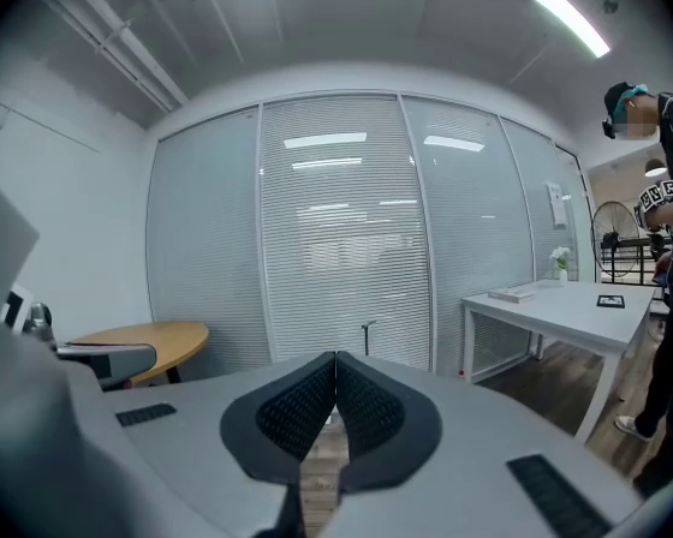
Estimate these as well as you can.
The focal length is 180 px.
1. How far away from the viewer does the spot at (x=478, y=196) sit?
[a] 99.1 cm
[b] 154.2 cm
[a]
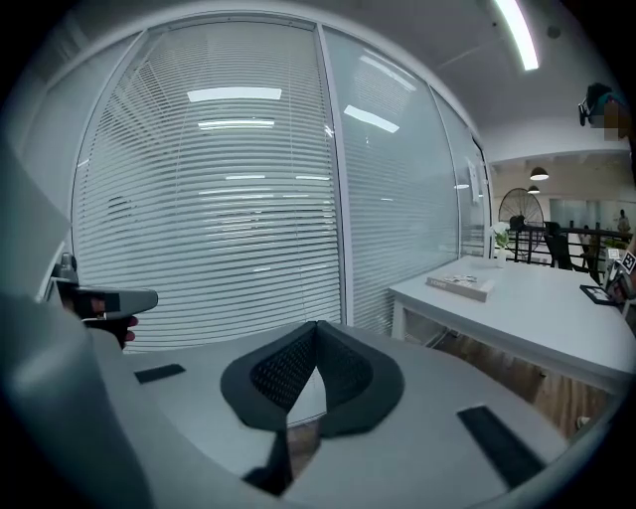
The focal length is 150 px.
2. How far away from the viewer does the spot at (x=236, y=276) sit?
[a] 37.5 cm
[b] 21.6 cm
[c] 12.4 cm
[a]
